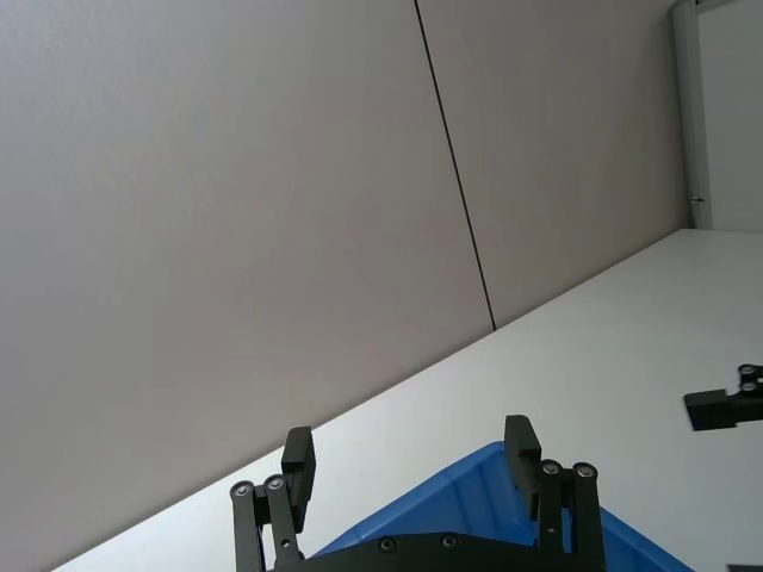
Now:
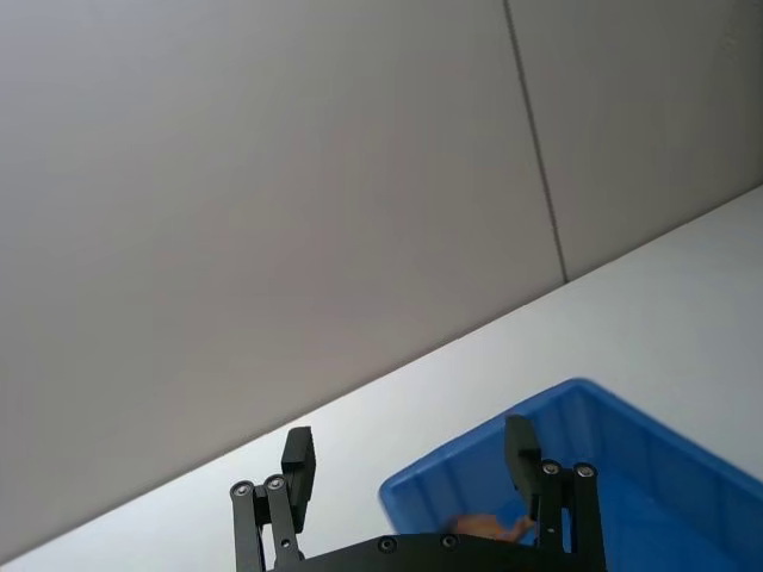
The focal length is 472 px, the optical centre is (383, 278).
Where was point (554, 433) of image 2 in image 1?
[477, 506]
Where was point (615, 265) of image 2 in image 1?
[533, 315]
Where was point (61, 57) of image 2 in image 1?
out of view
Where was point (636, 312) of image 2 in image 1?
[553, 365]
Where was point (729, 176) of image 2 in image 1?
[629, 230]
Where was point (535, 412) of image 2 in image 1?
[456, 486]
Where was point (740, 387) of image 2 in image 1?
[652, 443]
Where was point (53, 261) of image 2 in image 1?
out of view
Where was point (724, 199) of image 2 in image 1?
[627, 251]
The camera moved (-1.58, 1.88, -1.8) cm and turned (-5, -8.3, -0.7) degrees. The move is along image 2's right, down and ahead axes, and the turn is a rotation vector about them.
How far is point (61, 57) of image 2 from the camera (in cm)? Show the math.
Match in image 1: out of view, so can't triangulate
Depth by eye ≈ 42.5 cm
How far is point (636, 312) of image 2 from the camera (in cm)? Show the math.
Match in image 1: (553, 365)
Lens distortion: small
Without the rotation = (553, 365) rotated by (5, 8.3, 0.7) degrees = (631, 330)
Parallax in y = 330 − 312 = 18 px
Pixels from centre = 330 − 278 = 52 px
Depth = (focal length × move down − pixels from centre × move ahead) / parallax = (472 × 1.88 − 52 × (-1.8)) / 18 = (887.36 − (-93.6)) / 18 = 980.96 / 18 = 54.5 cm
